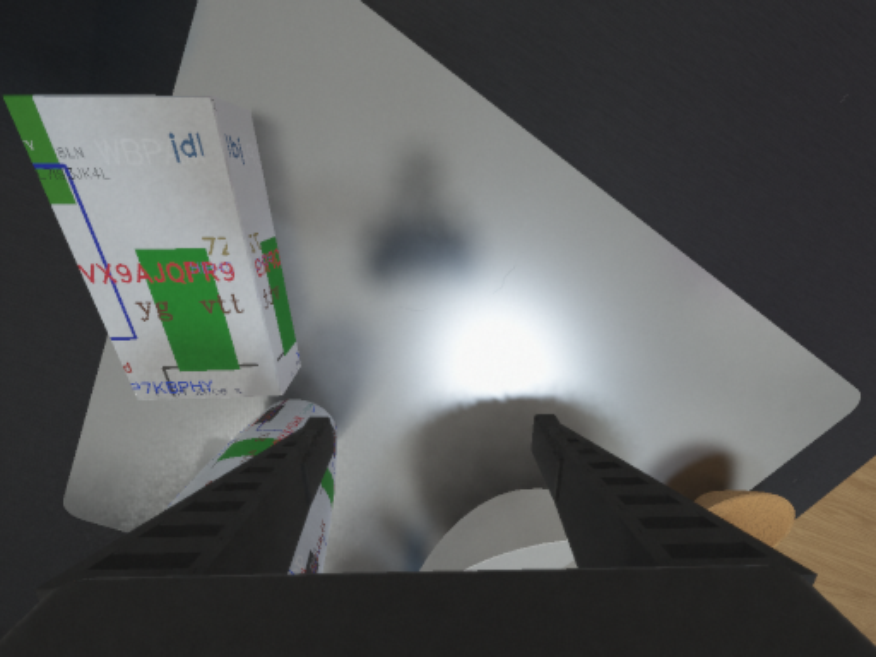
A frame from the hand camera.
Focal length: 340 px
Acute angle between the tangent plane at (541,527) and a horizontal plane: 77°
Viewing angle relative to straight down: 24°
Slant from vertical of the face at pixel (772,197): 90°
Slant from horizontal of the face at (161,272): 0°
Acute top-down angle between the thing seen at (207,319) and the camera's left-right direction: 90°
